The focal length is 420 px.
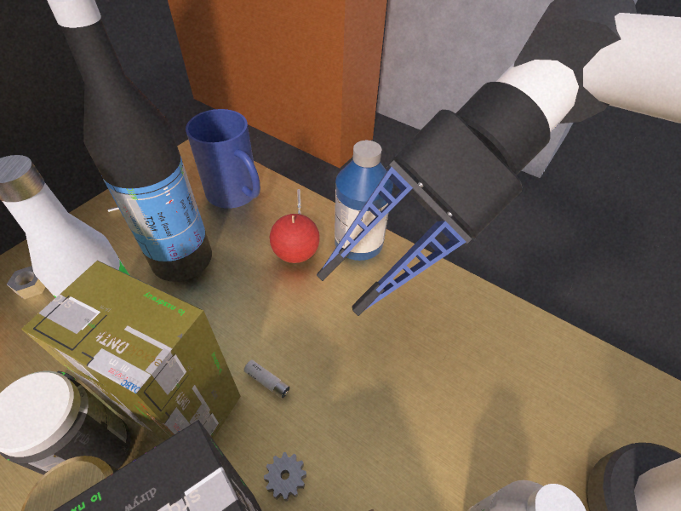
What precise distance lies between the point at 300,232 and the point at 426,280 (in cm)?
16.8

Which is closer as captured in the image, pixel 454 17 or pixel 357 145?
pixel 357 145

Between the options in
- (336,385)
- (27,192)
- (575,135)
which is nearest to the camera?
(27,192)

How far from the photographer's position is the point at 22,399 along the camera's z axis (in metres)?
0.299

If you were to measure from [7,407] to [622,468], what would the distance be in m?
0.487

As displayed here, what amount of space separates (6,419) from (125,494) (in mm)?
174

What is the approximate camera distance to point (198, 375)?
1.050 feet

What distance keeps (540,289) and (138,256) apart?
113.3 centimetres

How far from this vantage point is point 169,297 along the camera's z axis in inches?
11.69

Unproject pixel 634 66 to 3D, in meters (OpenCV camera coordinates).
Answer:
(0.202, -0.130, 0.286)

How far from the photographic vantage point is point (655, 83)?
27.6 cm

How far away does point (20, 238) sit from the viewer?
2.414ft

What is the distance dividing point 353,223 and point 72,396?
0.812 feet

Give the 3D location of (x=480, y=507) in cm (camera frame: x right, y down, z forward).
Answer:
(10.7, 19.3, 31.8)

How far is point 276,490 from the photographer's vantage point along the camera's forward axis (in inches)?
14.09

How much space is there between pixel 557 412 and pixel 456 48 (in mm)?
1374

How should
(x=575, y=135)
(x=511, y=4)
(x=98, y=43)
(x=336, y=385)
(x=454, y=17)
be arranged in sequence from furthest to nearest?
(x=575, y=135)
(x=454, y=17)
(x=511, y=4)
(x=336, y=385)
(x=98, y=43)

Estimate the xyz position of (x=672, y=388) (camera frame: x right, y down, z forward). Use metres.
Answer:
(0.350, 0.140, 0.438)

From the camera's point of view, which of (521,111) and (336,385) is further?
(336,385)

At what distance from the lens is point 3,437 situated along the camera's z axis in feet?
0.927

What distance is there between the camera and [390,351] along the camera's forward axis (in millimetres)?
456

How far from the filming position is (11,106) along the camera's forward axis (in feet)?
2.074

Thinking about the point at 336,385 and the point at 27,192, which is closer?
the point at 27,192
